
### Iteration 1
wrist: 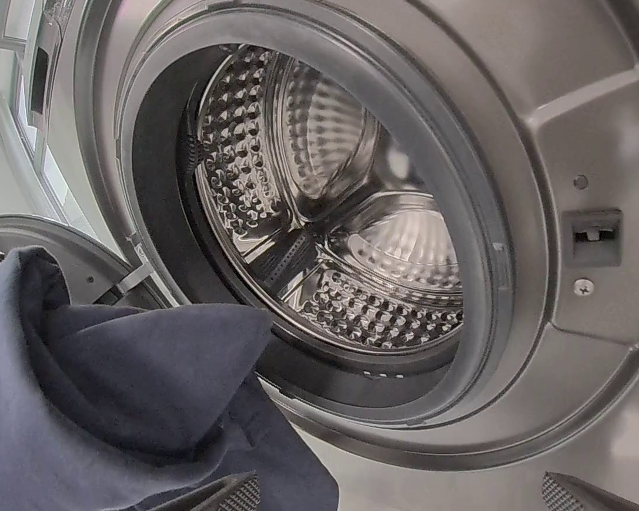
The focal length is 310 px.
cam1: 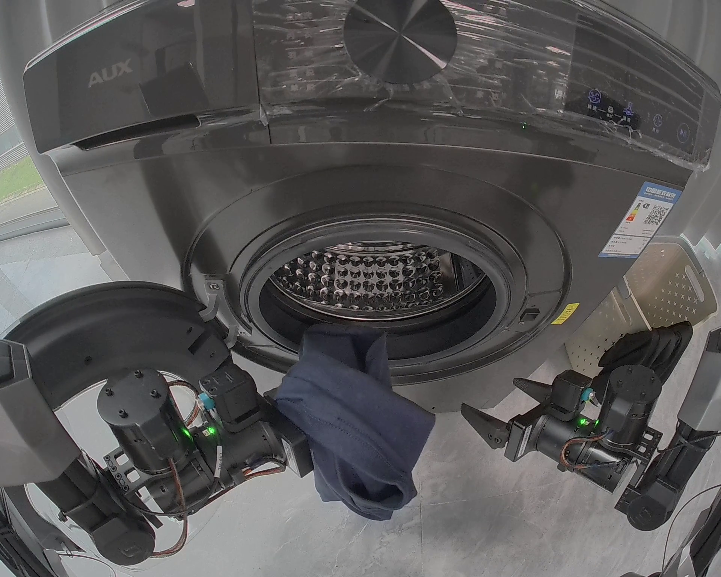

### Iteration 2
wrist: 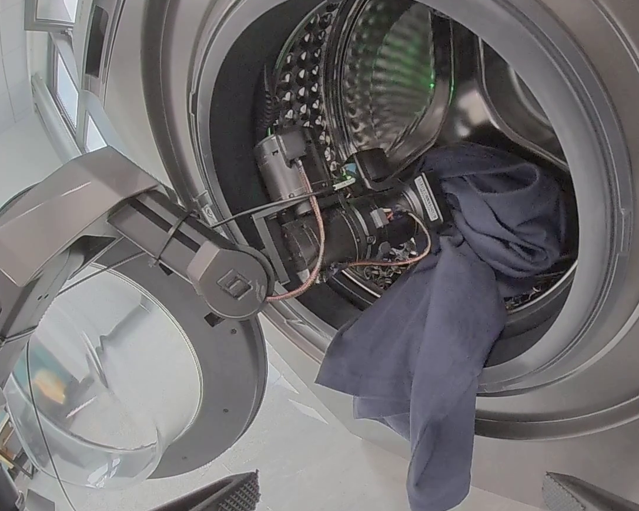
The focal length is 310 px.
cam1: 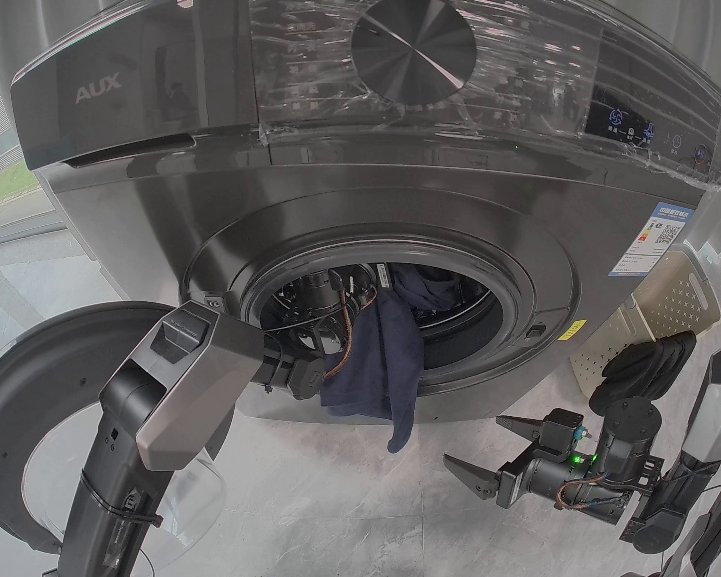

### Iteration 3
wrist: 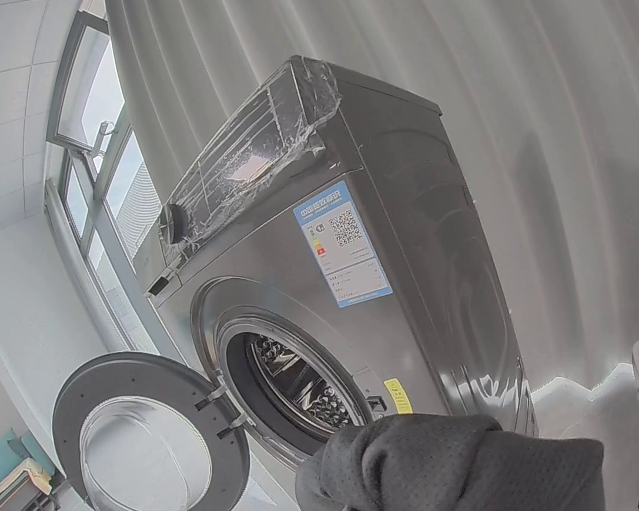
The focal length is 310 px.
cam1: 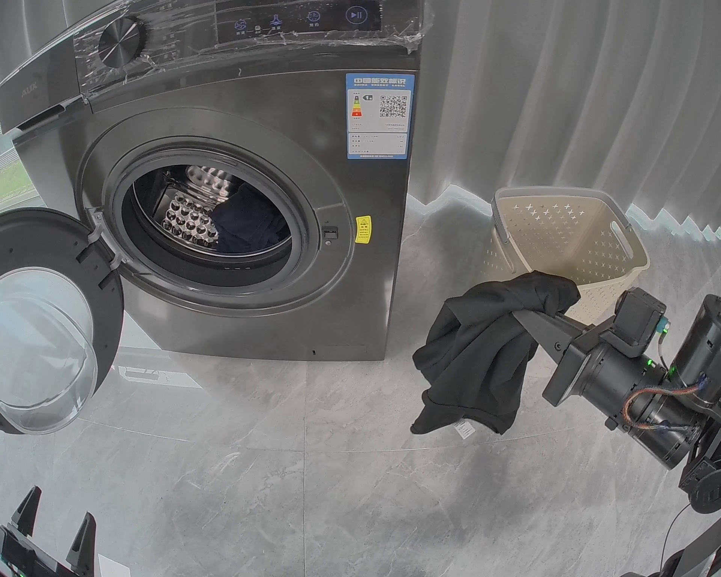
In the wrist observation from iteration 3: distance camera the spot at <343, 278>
0.298 meters.
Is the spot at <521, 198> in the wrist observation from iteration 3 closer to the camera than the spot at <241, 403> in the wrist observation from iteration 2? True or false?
False.
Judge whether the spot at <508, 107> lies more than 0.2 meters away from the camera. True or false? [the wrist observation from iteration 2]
True.
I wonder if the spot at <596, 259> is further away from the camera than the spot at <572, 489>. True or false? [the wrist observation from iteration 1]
True.
